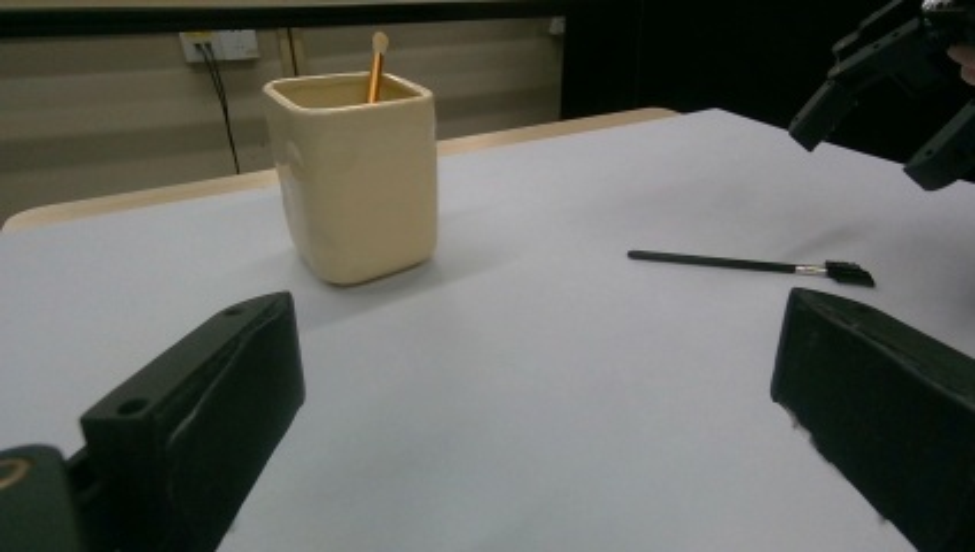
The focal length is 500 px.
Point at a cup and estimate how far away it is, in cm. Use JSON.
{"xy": [352, 148], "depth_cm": 26.2}
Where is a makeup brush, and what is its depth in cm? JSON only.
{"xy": [380, 40], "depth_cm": 32.0}
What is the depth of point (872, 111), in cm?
94.2
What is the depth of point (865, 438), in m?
0.068
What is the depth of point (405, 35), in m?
1.519
